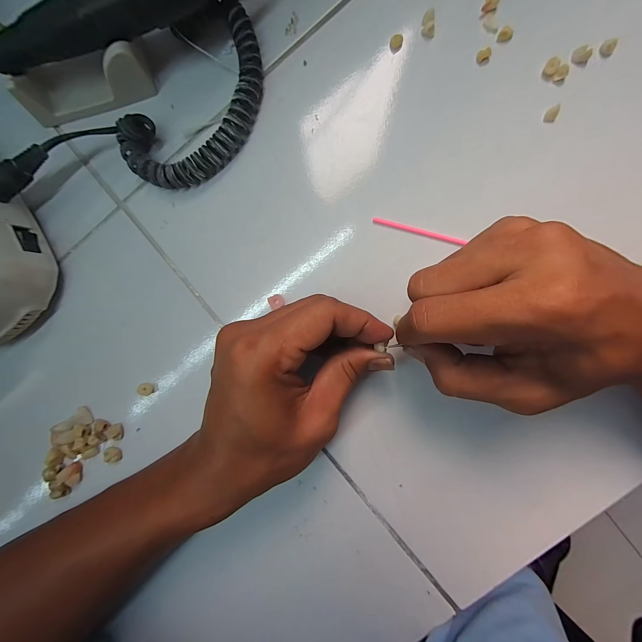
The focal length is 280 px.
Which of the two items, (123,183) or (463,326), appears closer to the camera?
(463,326)

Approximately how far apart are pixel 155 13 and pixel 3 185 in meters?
0.15

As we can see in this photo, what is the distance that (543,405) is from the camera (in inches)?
5.41

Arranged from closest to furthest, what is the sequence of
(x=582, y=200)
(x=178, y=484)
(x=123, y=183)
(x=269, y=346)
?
(x=269, y=346), (x=178, y=484), (x=123, y=183), (x=582, y=200)

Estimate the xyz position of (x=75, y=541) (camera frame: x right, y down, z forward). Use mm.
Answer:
(-145, 130, 167)

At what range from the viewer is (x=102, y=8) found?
0.16 meters

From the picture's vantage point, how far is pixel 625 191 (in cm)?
26.5

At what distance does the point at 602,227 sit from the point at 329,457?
351mm

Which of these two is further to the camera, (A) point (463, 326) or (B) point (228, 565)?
(B) point (228, 565)

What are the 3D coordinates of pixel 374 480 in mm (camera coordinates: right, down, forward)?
(40, 121, 215)

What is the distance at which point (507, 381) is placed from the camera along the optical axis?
0.14 meters

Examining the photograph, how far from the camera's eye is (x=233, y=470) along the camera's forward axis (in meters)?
0.15

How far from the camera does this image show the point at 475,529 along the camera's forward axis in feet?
0.72

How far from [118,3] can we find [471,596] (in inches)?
17.88

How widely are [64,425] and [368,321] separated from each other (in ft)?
0.78

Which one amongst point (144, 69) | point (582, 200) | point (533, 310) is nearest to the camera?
point (533, 310)

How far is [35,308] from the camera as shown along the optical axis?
20.0cm

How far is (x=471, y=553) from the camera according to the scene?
0.22 meters

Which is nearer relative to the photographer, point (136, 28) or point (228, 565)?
point (136, 28)

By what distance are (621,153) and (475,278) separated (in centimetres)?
27.5

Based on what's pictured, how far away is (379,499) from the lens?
0.21 m

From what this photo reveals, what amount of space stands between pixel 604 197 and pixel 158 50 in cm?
41.4

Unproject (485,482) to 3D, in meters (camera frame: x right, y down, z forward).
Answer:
(0.129, 0.127, 0.222)
